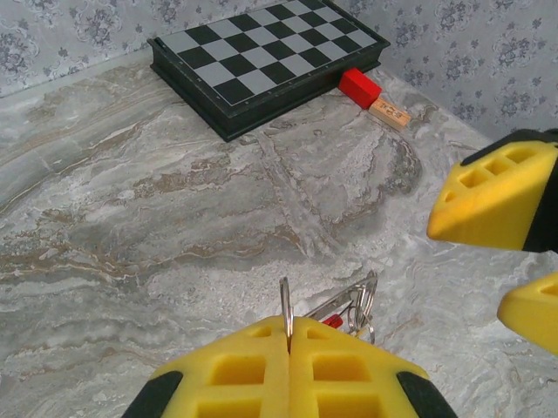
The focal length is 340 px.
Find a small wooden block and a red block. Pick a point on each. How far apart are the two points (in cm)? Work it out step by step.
Small wooden block: at (390, 113), depth ~ 52.7 cm
Red block: at (360, 87), depth ~ 52.6 cm
Offset in the image plane ~ 6.1 cm
Depth offset = 52.7 - 52.6 = 0.1 cm
Straight-line distance = sqrt(offset in the image plane**2 + depth offset**2) = sqrt(6.1**2 + 0.1**2) = 6.1 cm
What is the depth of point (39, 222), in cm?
34.0
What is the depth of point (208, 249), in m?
0.361
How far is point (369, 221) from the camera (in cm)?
42.4
